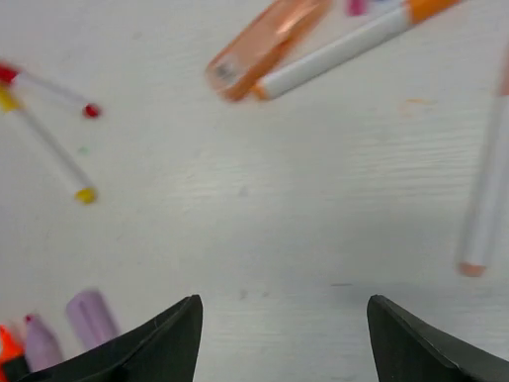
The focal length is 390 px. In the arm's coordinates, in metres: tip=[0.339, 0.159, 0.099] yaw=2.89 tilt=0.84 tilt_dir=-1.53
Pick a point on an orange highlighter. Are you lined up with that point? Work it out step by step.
Orange highlighter: pixel (278, 29)
Spot straight below the gripper: (331, 262)
Gap right in the image ≈ -0.028 m
Gap up in the image ≈ 0.133 m
Image right, in the arm's axes = (cos(yaw), sin(yaw)) = (cos(2.89), sin(2.89)) = (-0.969, 0.249)
Image up, in the arm's axes = (-sin(yaw), cos(yaw)) = (-0.249, -0.969)
Move = gap right · image right + gap up · image up = -0.028 · (-0.969, 0.249) + 0.133 · (-0.249, -0.969) = (-0.006, -0.136) m
New position = tip + move = (0.339, 0.159) + (-0.006, -0.136) = (0.333, 0.023) m
Length of the move = √((-0.006)² + (-0.136)²) = 0.136 m
Lined up (within 0.02 m)? 0.136 ≥ 0.02, so no
